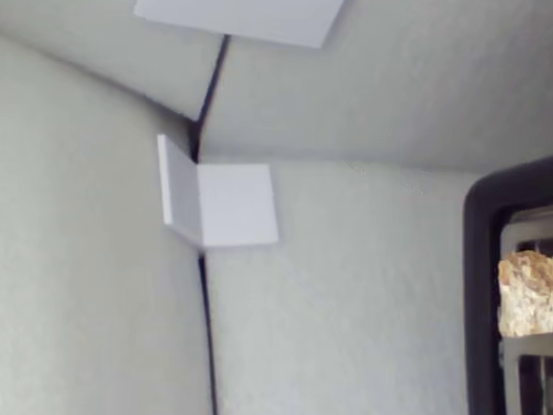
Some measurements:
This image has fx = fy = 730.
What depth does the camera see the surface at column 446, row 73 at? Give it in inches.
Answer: 23in
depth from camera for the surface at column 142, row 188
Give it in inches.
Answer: 23in
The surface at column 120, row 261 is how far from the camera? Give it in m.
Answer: 0.52m
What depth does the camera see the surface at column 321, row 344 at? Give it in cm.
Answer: 58cm
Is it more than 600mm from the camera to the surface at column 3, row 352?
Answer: No
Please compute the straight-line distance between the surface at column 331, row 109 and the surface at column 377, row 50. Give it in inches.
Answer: 3in
